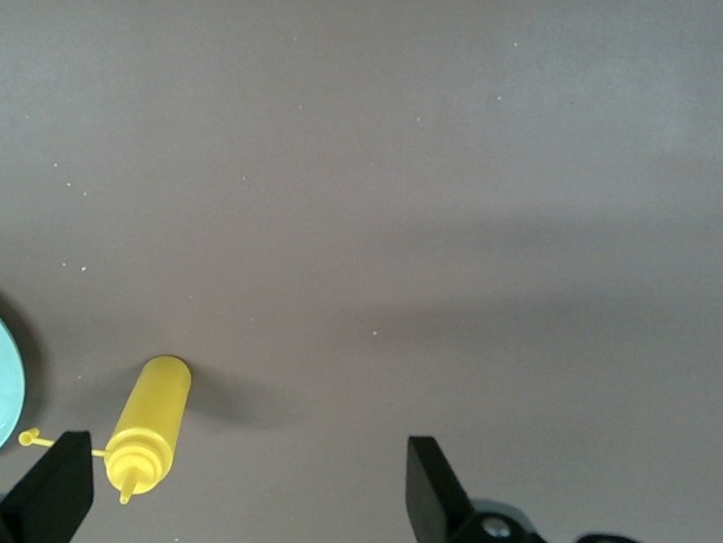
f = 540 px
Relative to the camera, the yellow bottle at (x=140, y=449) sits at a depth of 365 mm.
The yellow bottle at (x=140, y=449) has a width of 46 mm.
